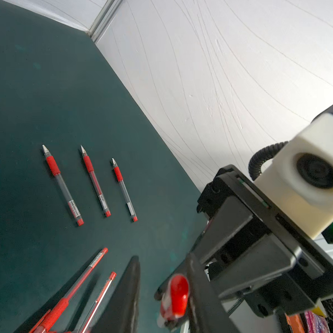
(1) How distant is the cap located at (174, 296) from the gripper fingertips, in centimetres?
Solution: Around 1.4 cm, I'd say.
